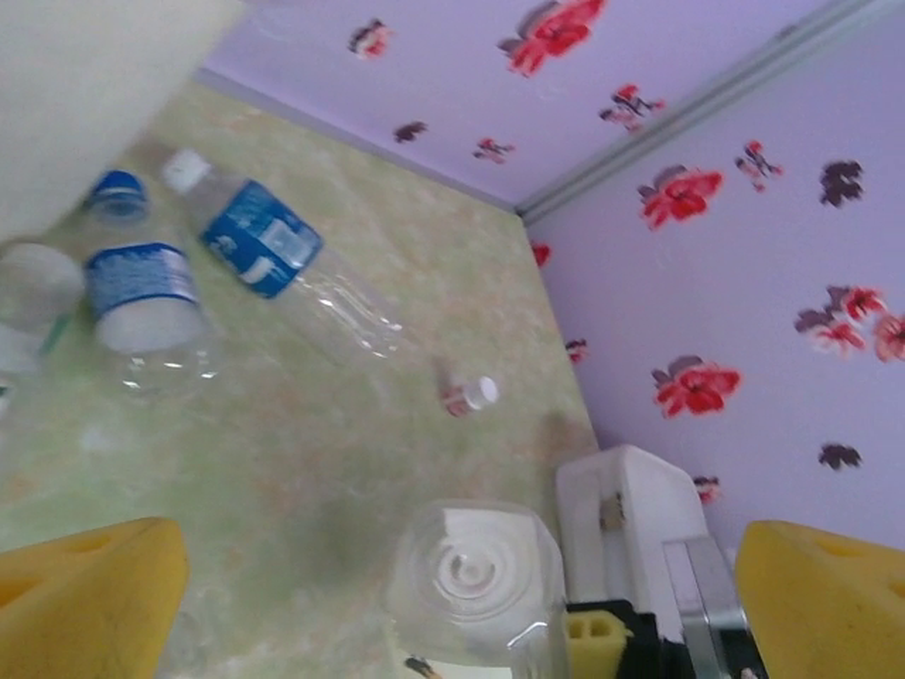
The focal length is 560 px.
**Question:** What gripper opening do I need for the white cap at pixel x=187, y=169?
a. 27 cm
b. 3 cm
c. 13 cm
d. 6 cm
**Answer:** b

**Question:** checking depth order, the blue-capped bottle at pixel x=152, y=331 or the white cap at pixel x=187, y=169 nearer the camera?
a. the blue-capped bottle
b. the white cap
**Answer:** a

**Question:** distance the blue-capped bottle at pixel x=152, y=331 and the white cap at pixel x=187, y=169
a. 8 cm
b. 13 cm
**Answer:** b

